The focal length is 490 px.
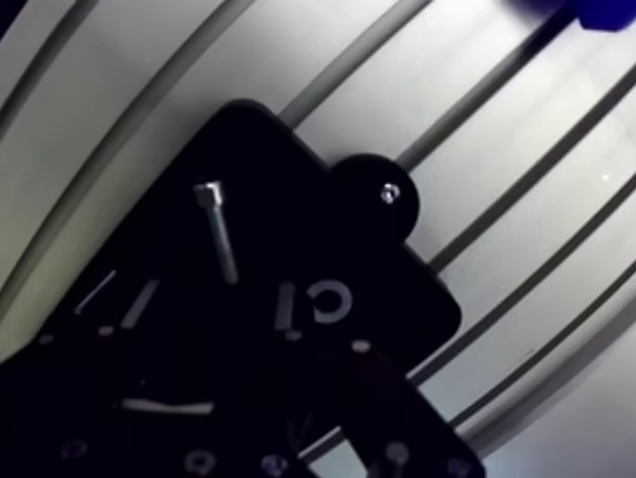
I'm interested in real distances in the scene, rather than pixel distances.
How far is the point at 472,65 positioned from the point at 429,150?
0.04 metres

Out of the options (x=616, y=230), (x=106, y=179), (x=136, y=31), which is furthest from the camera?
(x=616, y=230)

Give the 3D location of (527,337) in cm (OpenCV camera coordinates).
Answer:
(12.1, 5.6, 25.9)

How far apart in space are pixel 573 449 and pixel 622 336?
0.10m

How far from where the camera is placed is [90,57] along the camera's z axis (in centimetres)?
17.8

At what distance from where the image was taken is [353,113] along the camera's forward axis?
0.20 metres

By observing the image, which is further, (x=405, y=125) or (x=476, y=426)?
(x=476, y=426)

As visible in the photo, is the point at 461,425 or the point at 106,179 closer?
the point at 106,179

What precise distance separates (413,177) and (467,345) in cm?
10.4

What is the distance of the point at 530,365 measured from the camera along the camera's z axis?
271 mm

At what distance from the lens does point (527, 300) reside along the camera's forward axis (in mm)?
249

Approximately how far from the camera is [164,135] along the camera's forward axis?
0.20 meters

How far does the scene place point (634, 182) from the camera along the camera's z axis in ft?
0.75

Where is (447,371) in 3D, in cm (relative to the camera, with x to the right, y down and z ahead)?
(7.4, 7.5, 26.3)

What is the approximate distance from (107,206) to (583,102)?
0.23 metres

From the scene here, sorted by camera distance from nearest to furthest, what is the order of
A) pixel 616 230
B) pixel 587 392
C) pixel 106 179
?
pixel 106 179
pixel 616 230
pixel 587 392

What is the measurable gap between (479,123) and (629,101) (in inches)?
3.55

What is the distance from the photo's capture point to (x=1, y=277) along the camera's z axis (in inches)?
8.39

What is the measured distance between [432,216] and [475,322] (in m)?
0.07

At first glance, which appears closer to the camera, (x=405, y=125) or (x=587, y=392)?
(x=405, y=125)

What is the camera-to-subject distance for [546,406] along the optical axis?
27.0cm

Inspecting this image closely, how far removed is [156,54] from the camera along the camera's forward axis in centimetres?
18.1

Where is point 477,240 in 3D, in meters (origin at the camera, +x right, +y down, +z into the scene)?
(0.079, 0.001, 0.231)
